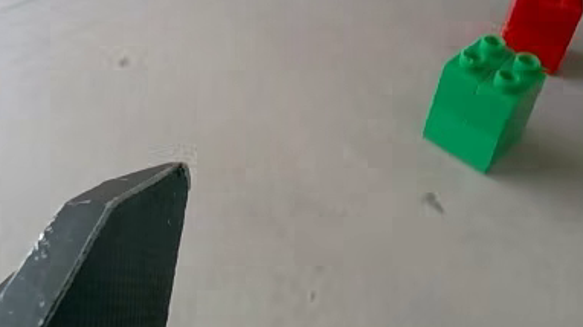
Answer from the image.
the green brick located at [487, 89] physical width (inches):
1.5
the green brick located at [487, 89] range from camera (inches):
8.7
